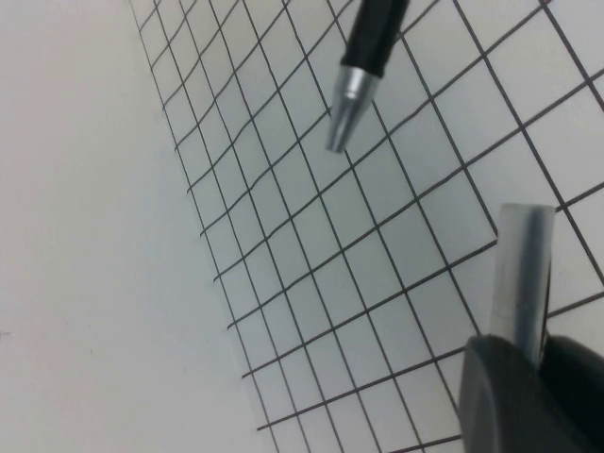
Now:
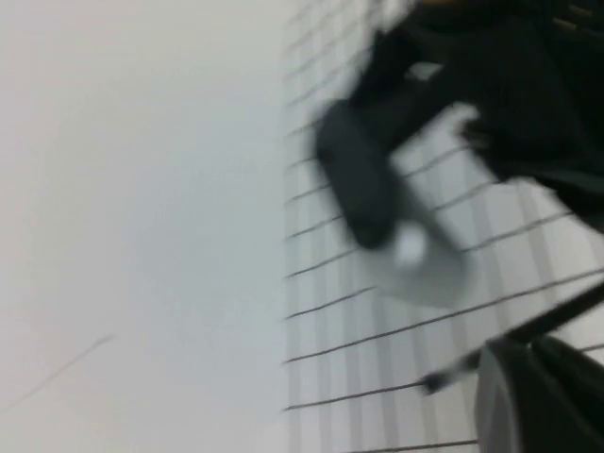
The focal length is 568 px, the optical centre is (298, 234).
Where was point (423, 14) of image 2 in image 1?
moved
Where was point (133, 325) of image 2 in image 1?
[56, 309]
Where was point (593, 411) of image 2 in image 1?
on the gripper
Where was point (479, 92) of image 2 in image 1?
moved
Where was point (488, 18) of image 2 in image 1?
moved
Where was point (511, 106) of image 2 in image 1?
moved
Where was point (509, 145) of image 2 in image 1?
moved
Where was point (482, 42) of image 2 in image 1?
moved
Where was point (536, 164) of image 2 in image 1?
moved
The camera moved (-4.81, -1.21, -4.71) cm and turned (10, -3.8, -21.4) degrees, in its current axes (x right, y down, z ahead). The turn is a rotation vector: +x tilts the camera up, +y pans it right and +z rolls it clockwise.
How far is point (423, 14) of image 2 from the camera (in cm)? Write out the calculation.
In image 1: it moved, so can't triangulate
Depth ~ 16.5 cm
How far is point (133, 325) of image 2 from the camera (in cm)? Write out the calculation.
In image 1: (56, 309)
Lens distortion: small
Without the rotation = (56, 309) rotated by (-10, 3.8, 21.4) degrees = (65, 319)
Disparity in x = 65 - 133 = -68 px
Pixels from centre = 65 - 298 = -233 px
Depth = (focal length * move right - pixels from centre * move ahead) / disparity = (568 * (-4.81) - (-233) * (-4.71)) / (-68) = (-2732.08 - 1097.43) / (-68) = -3829.51 / (-68) = 56.3 cm
